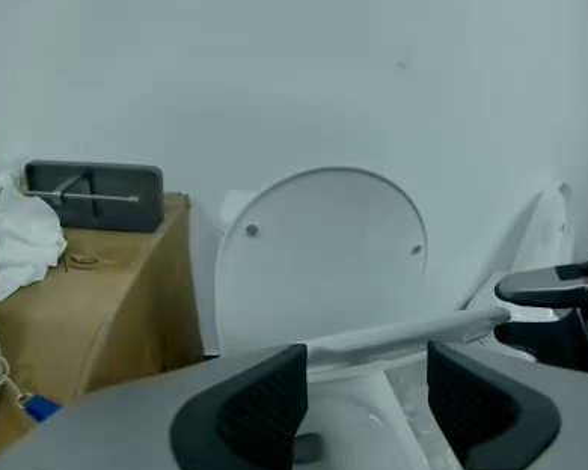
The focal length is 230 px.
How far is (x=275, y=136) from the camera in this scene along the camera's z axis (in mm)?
477

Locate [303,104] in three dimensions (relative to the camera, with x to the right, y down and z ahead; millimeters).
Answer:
(8, -272, 449)

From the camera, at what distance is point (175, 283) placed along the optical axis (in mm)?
478

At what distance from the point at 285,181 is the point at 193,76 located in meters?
0.332

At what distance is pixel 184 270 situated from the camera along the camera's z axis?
54.0 centimetres

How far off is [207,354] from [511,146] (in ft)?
4.146

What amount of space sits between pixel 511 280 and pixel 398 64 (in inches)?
20.13

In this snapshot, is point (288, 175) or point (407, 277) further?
point (407, 277)

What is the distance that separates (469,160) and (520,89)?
1.056ft

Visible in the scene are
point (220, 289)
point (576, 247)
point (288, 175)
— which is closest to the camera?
point (288, 175)

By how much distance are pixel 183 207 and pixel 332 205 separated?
0.340 meters

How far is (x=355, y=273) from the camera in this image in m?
0.365

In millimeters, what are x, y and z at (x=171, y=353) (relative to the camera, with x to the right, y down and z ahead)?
(-249, 222, 421)

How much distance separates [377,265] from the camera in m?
0.363

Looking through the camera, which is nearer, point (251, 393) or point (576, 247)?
point (251, 393)

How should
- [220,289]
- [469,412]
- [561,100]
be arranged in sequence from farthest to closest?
[561,100] → [220,289] → [469,412]

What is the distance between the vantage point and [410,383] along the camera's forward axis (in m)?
0.816

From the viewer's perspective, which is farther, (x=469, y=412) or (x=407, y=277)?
(x=407, y=277)

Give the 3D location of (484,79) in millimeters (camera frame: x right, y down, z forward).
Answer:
(486, -449, 404)

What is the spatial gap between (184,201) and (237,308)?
0.277 metres

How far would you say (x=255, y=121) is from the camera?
18.13 inches

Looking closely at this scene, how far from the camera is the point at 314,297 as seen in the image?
1.230 ft

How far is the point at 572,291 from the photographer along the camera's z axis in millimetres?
92
